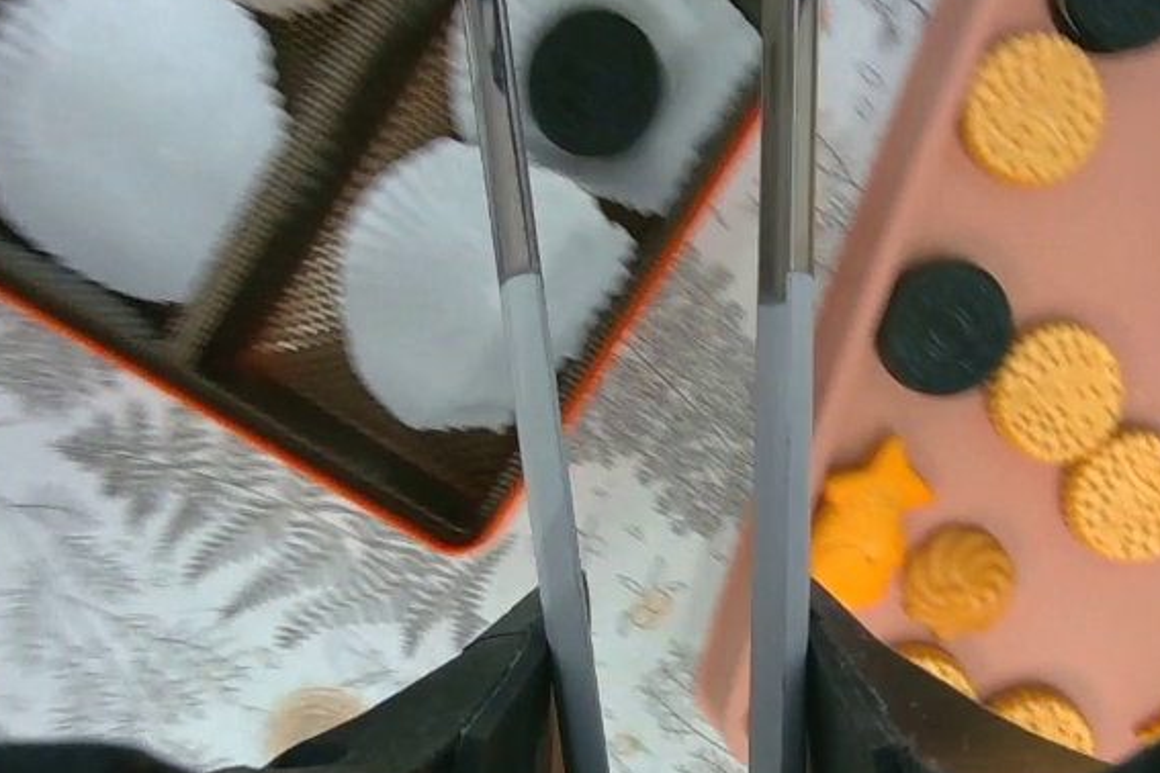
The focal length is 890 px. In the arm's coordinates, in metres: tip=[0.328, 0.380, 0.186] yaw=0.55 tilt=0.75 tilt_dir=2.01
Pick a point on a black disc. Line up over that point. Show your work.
Black disc: pixel (1120, 27)
Spot straight below the gripper: (639, 466)
Gap right in the image ≈ 0.155 m
Gap up in the image ≈ 0.144 m
Image right, in the arm's axes = (cos(yaw), sin(yaw)) = (cos(0.55), sin(0.55)) = (0.853, 0.523)
Image up, in the arm's axes = (-sin(yaw), cos(yaw)) = (-0.523, 0.853)
Move = gap right · image right + gap up · image up = 0.155 · (0.853, 0.523) + 0.144 · (-0.523, 0.853) = (0.057, 0.204) m
New position = tip + move = (0.328, 0.380) + (0.057, 0.204) = (0.385, 0.584) m
Length of the move = √(0.057² + 0.204²) = 0.212 m
Lined up to begin with (within 0.02 m)? 0.212 ≥ 0.02, so no
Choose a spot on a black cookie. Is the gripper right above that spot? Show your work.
Black cookie: pixel (946, 334)
Spot straight below the gripper: (639, 466)
Gap right in the image ≈ 0.101 m
Gap up in the image ≈ 0.046 m
Image right, in the arm's axes = (cos(yaw), sin(yaw)) = (cos(0.55), sin(0.55)) = (0.853, 0.523)
Image up, in the arm's axes = (-sin(yaw), cos(yaw)) = (-0.523, 0.853)
Move = gap right · image right + gap up · image up = 0.101 · (0.853, 0.523) + 0.046 · (-0.523, 0.853) = (0.062, 0.092) m
New position = tip + move = (0.328, 0.380) + (0.062, 0.092) = (0.390, 0.472) m
Length of the move = √(0.062² + 0.092²) = 0.111 m
Lined up (within 0.02 m)? 0.111 ≥ 0.02, so no
